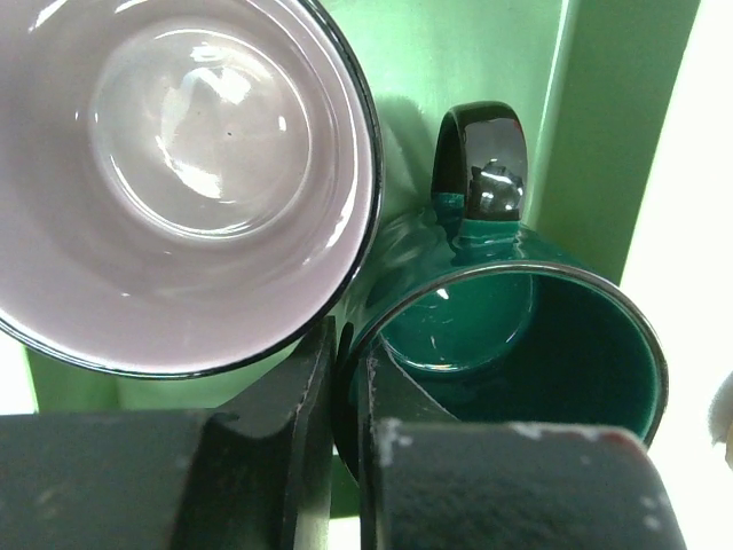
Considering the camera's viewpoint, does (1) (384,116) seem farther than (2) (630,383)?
Yes

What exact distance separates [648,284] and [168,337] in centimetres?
22.4

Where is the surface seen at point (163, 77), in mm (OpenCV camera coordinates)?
(-67, -67, 149)

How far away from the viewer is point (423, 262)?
4.63 inches

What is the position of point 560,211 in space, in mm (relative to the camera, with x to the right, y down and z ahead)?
(77, -27, 176)

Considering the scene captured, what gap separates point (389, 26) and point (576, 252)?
107mm

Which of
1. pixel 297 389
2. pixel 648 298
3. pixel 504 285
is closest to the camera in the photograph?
pixel 297 389

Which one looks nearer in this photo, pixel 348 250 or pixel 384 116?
pixel 348 250

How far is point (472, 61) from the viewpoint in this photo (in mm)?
168

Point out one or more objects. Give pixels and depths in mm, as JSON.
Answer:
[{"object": "white-lined cup", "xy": [196, 150], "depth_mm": 160}, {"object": "dark green box", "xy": [596, 115], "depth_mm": 155}, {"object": "green mug", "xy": [515, 332], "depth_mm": 178}]

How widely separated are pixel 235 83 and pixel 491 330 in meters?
0.131

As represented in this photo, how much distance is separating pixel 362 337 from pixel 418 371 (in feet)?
0.245

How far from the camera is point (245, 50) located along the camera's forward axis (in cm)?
15.1

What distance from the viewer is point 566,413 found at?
0.149 m

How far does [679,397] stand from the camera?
25.9cm

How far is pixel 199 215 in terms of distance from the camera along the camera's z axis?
0.166 m

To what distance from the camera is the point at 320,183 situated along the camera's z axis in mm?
166

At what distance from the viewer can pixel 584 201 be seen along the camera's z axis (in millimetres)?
162
